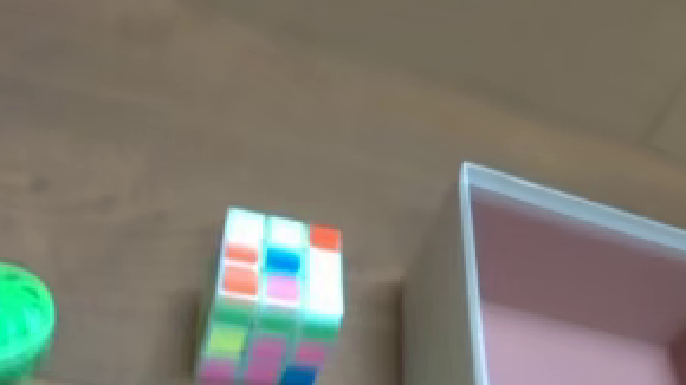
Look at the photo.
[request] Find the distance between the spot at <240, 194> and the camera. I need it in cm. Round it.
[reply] roughly 47 centimetres
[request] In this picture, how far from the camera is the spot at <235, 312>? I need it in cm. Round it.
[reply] roughly 34 centimetres
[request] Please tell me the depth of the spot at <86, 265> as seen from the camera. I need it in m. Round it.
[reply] roughly 0.40 metres
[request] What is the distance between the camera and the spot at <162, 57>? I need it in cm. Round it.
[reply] roughly 56 centimetres
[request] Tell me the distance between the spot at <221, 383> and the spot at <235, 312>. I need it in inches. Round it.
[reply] roughly 2 inches
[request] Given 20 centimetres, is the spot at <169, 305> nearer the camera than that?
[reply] no
